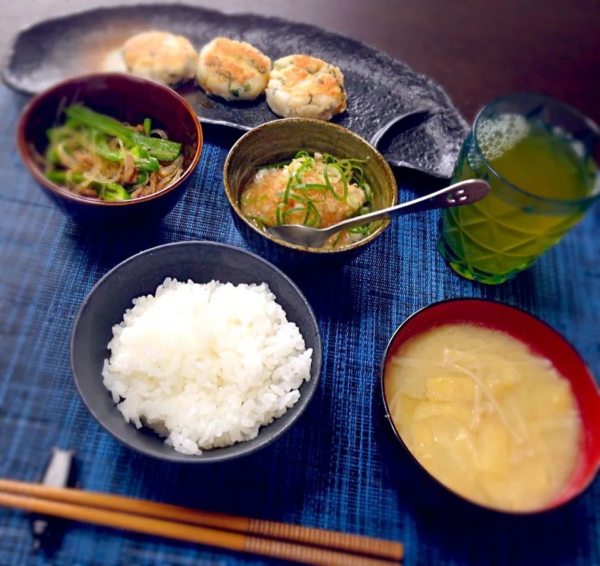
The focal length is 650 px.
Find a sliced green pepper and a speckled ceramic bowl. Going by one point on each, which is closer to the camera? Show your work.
Sliced green pepper: at (124, 132), depth ≈ 32.4 cm
Speckled ceramic bowl: at (285, 148), depth ≈ 39.6 cm
Depths: 32.4 < 39.6
Answer: sliced green pepper
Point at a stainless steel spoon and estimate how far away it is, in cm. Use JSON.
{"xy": [409, 207], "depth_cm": 34.9}
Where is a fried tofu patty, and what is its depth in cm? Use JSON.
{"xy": [157, 57], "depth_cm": 40.9}
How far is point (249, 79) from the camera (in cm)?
44.2
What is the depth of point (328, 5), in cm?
44.8
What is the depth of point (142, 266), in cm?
33.1
